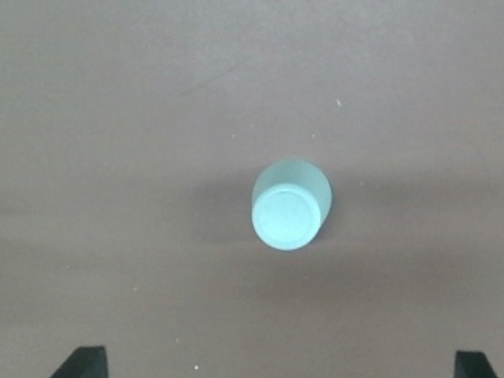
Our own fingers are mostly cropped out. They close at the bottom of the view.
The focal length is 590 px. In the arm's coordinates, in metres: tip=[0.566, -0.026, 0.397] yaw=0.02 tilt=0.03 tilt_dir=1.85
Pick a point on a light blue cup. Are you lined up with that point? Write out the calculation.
Light blue cup: at (293, 190)
Where the gripper would land: (312, 187)
Offset right in the image ≈ -0.015 m
Offset up in the image ≈ 0.000 m
Image right, in the arm's axes = (cos(yaw), sin(yaw)) = (cos(0.02), sin(0.02)) = (1.000, 0.020)
Image up, in the arm's axes = (-sin(yaw), cos(yaw)) = (-0.020, 1.000)
Move = offset right × image right + offset up × image up = -0.015 × (1.000, 0.020) + 0.000 × (-0.020, 1.000) = (-0.015, 0.000) m
Goal = tip + move = (0.566, -0.026) + (-0.015, 0.000) = (0.551, -0.026) m
Length of the move = √((-0.015)² + 0.000²) = 0.015 m
Lined up (within 0.02 m)? 0.015 < 0.02, so yes
